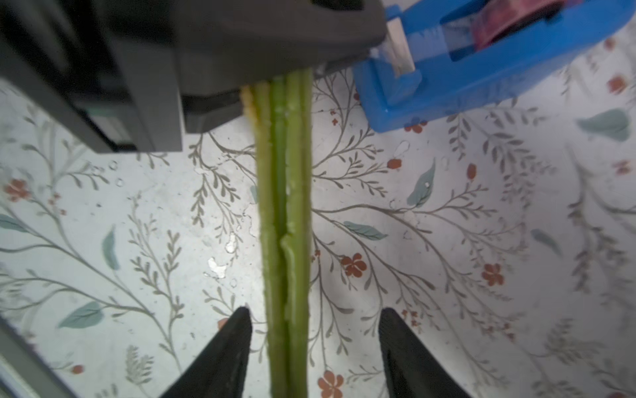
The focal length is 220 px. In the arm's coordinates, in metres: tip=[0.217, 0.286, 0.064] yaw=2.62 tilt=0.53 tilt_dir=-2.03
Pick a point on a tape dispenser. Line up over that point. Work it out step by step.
Tape dispenser: pixel (447, 79)
Where the gripper would land: (316, 321)
Error right in the picture ~ 0.063 m
Error up in the picture ~ 0.105 m
Picture right, in the arm's axes = (cos(yaw), sin(yaw)) = (cos(2.62), sin(2.62)) = (-0.867, 0.498)
Picture up, in the arm's axes = (-sin(yaw), cos(yaw)) = (-0.498, -0.867)
Move = error right * picture right + error up * picture up = 0.063 * (-0.867, 0.498) + 0.105 * (-0.498, -0.867) = (-0.107, -0.060) m
New position = tip + move = (0.217, 0.286) + (-0.107, -0.060) = (0.110, 0.226) m
Distance to move = sqrt((-0.107)**2 + (-0.060)**2) = 0.123 m
Lined up to begin with (within 0.02 m)? 0.123 >= 0.02, so no
